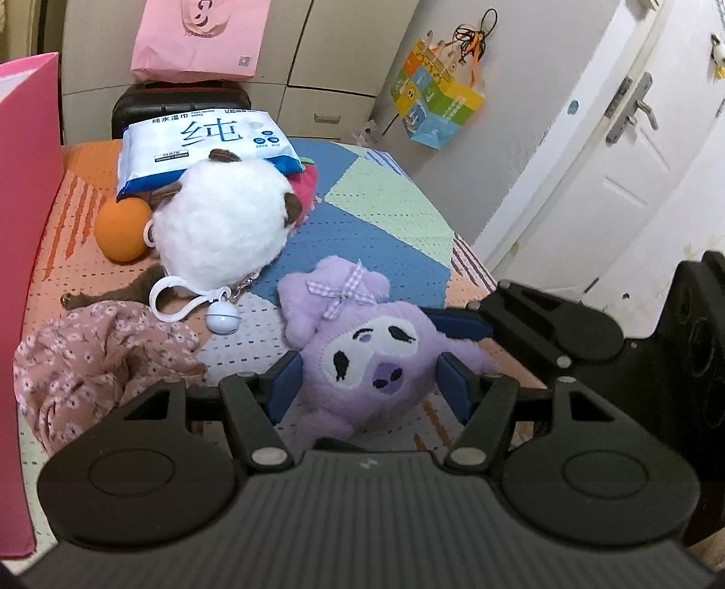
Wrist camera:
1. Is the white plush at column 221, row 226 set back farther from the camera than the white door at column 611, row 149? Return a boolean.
false
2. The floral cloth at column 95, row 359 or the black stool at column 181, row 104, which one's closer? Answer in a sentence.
Comparing the black stool at column 181, row 104 and the floral cloth at column 95, row 359, the smaller distance from the camera belongs to the floral cloth.
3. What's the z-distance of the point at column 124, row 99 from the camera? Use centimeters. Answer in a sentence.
The point at column 124, row 99 has a depth from the camera of 55.5 cm.
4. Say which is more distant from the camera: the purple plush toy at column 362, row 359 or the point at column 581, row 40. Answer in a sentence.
As for the purple plush toy at column 362, row 359 and the point at column 581, row 40, the farther away is the point at column 581, row 40.
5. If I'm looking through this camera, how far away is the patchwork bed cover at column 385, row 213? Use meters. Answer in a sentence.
In camera coordinates, the patchwork bed cover at column 385, row 213 has a depth of 0.307 m.
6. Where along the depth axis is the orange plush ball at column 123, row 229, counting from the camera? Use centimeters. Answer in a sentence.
Looking through the camera, the orange plush ball at column 123, row 229 is about 15.4 cm away.
